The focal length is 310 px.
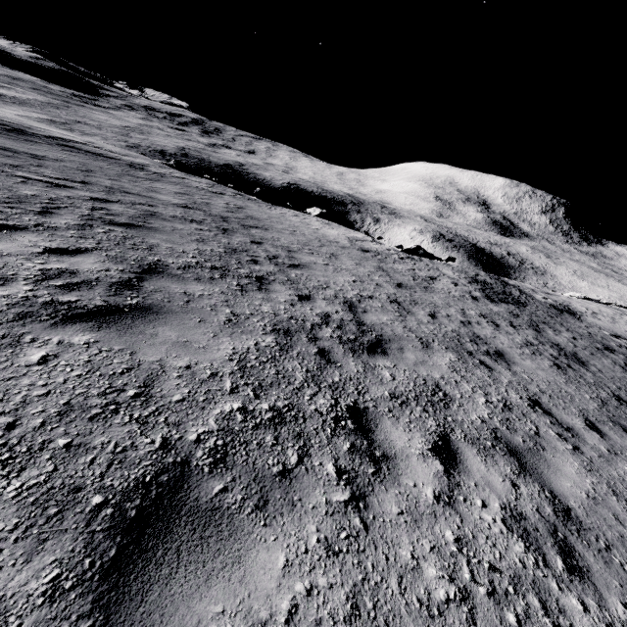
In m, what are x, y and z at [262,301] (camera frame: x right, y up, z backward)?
(-0.93, 0.22, -5.66)

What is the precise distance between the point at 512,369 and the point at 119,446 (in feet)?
24.9

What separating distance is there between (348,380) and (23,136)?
1674 centimetres

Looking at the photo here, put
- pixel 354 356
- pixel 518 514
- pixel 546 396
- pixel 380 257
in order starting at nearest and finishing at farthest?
pixel 518 514
pixel 354 356
pixel 546 396
pixel 380 257

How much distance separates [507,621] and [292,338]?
3.54 metres

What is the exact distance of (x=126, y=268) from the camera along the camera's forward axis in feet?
15.8

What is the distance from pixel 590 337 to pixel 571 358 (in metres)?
4.92

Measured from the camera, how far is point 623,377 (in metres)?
9.41

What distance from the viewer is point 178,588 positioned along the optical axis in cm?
164

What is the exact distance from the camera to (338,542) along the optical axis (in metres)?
2.16

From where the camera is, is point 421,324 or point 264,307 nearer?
point 264,307

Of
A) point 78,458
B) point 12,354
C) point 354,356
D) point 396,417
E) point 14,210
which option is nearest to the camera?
point 78,458

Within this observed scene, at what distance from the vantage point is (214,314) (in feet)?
14.8

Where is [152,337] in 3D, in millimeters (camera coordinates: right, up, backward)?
(-1789, -266, -3480)

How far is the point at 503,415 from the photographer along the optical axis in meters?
4.80

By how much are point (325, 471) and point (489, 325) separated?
30.5 feet

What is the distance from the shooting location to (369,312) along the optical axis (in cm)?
729

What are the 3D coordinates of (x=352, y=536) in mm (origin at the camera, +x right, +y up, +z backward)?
(275, -1584, -2229)

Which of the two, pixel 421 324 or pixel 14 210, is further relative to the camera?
pixel 421 324

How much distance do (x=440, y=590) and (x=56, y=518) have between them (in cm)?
240

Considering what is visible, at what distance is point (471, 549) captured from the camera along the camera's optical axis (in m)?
2.47

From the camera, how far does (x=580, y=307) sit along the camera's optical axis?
66.0ft

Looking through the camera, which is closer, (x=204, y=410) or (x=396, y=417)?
(x=204, y=410)
